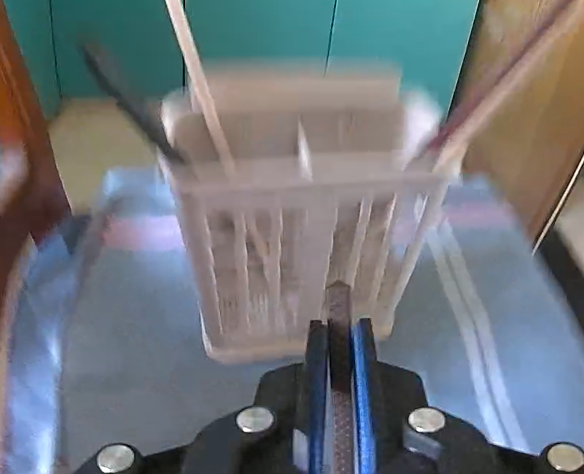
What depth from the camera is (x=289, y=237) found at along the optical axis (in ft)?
0.719

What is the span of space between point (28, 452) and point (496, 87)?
0.354 metres

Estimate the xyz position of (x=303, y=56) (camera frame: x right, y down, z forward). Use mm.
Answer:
(25, -508, 1192)

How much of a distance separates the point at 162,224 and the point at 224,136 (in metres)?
0.189

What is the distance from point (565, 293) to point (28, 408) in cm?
107.7

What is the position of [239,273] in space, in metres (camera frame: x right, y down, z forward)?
(-0.028, 0.019, 0.234)

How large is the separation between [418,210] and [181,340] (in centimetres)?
20.4

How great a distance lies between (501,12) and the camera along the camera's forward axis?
100.5cm

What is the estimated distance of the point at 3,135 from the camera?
0.892 feet

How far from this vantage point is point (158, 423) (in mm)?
276

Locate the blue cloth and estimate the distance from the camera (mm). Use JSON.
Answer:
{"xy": [124, 337], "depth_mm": 316}

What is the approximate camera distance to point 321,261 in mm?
237

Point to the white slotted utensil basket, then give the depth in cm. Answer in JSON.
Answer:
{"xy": [299, 220], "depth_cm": 21.1}

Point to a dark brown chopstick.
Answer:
(340, 453)

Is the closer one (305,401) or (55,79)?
(305,401)

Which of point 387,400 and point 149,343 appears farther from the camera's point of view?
point 149,343

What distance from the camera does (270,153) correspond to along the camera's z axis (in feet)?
0.849

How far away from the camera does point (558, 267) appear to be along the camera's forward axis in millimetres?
993

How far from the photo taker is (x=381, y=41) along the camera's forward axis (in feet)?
3.812

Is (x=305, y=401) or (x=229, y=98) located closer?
(x=305, y=401)
